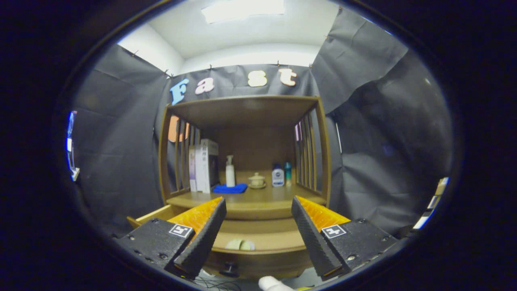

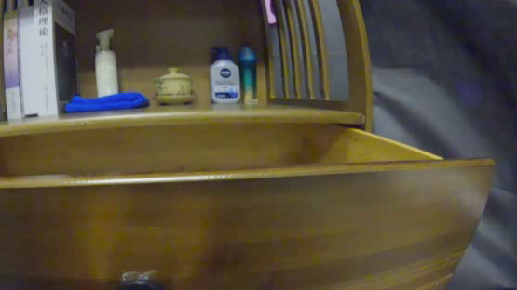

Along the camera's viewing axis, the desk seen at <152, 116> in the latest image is 287 mm out.
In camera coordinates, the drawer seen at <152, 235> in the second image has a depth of 127 mm.
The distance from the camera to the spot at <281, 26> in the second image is 544 mm.
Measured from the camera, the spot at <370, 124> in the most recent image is 361 mm away.
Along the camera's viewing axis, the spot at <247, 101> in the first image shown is 378 mm out.
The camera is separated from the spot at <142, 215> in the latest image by 125 mm.
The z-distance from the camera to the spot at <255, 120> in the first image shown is 563 mm.
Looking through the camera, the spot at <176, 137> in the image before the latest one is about 439 mm away.
